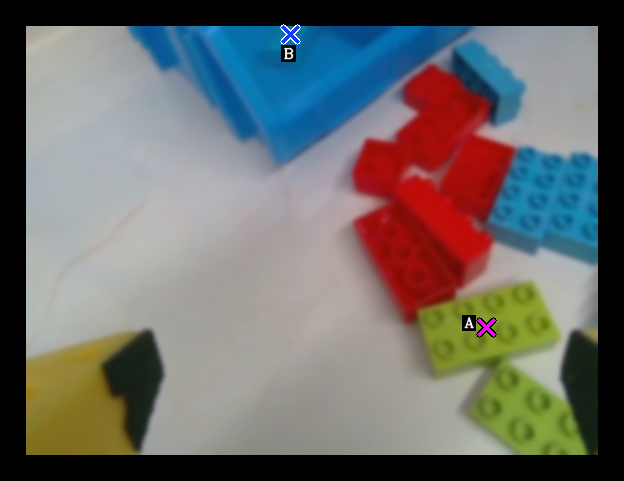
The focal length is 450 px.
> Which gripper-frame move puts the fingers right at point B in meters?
0.056 to the left / 0.023 up / 0.337 forward
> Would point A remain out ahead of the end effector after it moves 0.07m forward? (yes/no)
Yes.
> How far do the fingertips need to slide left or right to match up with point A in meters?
0.066 to the right
